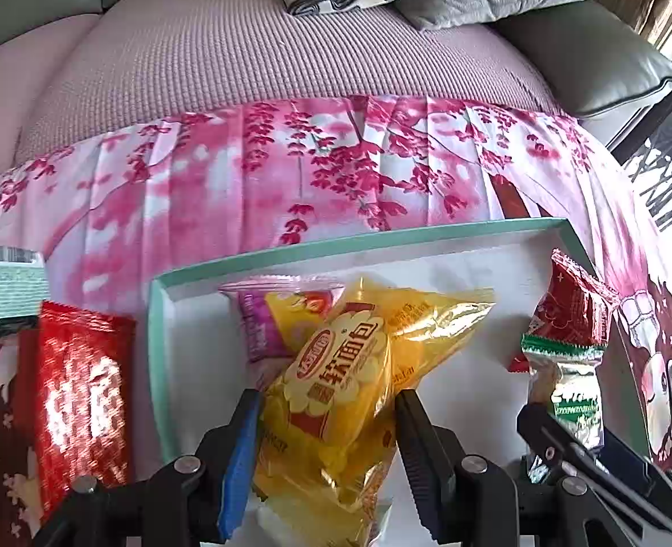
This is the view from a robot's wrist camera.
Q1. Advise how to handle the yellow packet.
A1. Grip it gently from both sides so the soft contents aren't crushed.

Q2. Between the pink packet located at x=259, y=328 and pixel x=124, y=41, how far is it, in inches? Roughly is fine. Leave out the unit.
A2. 17

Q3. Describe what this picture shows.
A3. A gripper's dark jaws are around a yellow snack packet over a white tray on a pink floral cloth, with other wrapped snacks nearby and a sofa behind.

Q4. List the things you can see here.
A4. Several wrapped snacks, a tray, a floral cloth, a sofa with cushions, and gripper jaws are in view.

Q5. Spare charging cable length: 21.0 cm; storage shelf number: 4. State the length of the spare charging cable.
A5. 21.0 cm

